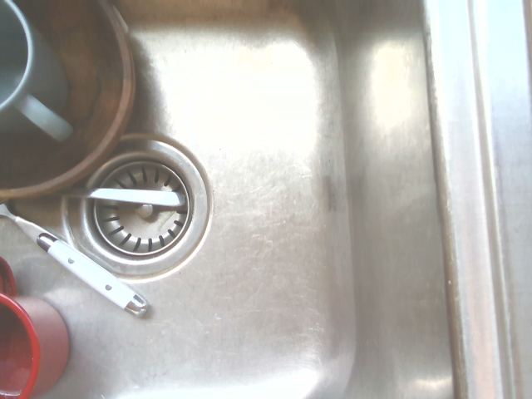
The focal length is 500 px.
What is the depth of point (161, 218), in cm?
40.8
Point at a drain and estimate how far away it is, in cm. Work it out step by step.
Location: (137, 230)
Opposite edges: (135, 162), (148, 254)
Apparent size = √((148 − 135)² + (254 − 162)²) = 93 px
Physical size ≈ 7.5 cm
Distance from the camera = focal length × physical size / apparent size = 500 × 7.5 / 93 = 40.3 cm
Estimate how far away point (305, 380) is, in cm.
39.7
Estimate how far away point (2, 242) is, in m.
0.40
